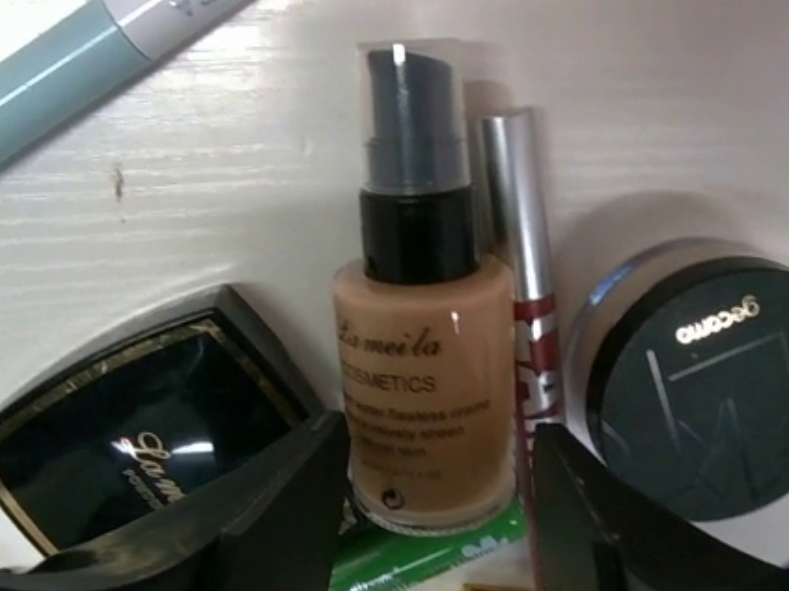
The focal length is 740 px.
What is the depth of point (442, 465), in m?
0.145
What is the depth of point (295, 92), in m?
0.147
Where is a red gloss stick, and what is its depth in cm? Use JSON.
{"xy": [508, 135], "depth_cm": 14.8}
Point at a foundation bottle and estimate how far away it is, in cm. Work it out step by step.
Pixel: (424, 306)
Edges: (416, 41), (429, 533)
Apparent span = sqrt((429 - 416)^2 + (533 - 41)^2) = 492 px
Physical span: about 9.5 cm
Depth = focal length * physical span / apparent span = 740 * 9.5 / 492 = 14.3 cm
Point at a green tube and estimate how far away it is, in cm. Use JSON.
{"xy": [379, 563], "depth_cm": 17.4}
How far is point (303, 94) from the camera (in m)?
0.147
